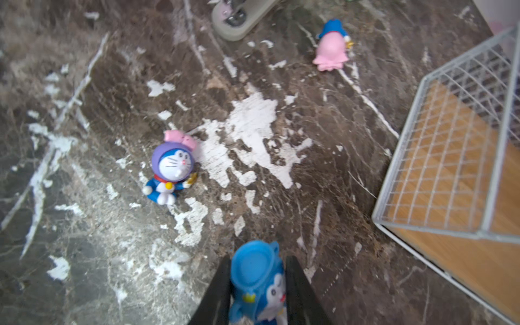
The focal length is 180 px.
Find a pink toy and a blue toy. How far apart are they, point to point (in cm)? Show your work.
Pink toy: pixel (331, 57), depth ≈ 18.7 cm
Blue toy: pixel (257, 265), depth ≈ 8.5 cm
Gap in the image plane ≈ 16.5 cm
Depth gap = 18.7 - 8.5 = 10.2 cm
Straight-line distance = √(gap in the image plane² + depth gap²) = √(16.5² + 10.2²) = 19.4 cm
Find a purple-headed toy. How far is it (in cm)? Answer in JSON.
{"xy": [172, 157], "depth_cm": 12.7}
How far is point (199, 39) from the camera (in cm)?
17.7
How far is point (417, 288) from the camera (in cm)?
18.8
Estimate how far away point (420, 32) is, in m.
0.255
